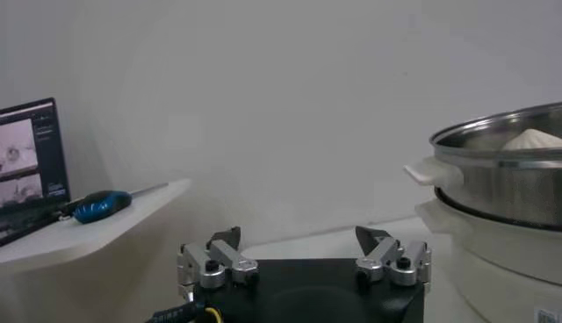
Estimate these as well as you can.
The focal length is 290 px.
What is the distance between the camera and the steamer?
10.8 inches.
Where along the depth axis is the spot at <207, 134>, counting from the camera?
27.8 inches.
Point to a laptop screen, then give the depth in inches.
<31, 166>, 26.6 inches
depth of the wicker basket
Not in the image.
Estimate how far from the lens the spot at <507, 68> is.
23.7 inches.
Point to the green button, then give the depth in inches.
Not in the image.
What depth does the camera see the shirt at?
Not in view.
